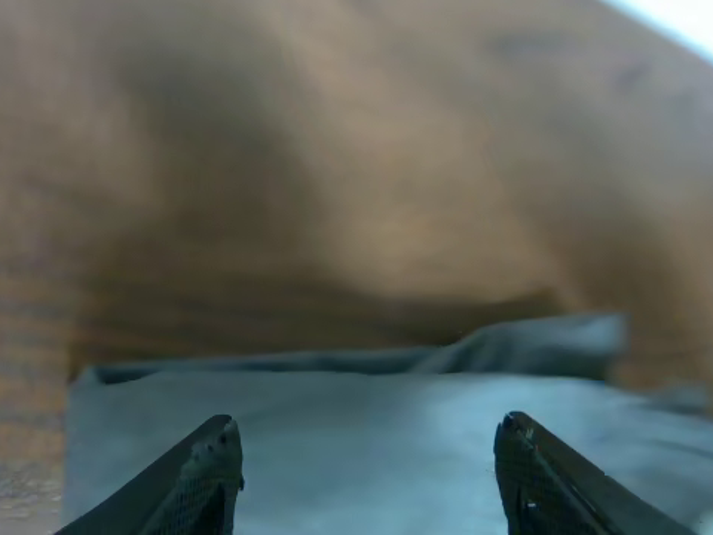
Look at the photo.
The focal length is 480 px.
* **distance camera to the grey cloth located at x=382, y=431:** 21.0 cm.
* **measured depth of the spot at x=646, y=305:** 32.3 cm.
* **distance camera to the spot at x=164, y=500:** 6.5 cm.
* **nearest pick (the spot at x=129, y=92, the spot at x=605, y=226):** The spot at x=129, y=92.
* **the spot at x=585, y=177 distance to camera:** 31.8 cm.
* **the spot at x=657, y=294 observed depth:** 33.1 cm.
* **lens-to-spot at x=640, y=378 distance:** 30.4 cm.
